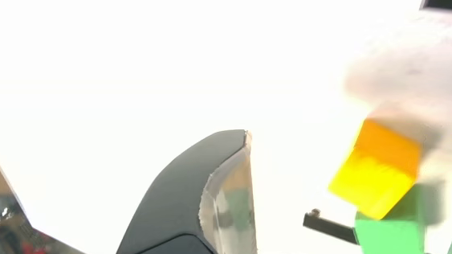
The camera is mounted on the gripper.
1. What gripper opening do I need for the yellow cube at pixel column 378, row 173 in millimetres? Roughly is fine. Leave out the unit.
38
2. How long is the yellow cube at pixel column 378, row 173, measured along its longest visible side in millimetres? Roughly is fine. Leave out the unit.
55
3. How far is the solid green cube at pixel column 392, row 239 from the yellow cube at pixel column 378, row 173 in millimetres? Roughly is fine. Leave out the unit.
54
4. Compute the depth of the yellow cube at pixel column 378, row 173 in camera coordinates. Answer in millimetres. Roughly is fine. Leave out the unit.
181
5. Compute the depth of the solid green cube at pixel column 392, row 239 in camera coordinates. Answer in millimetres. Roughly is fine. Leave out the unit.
205
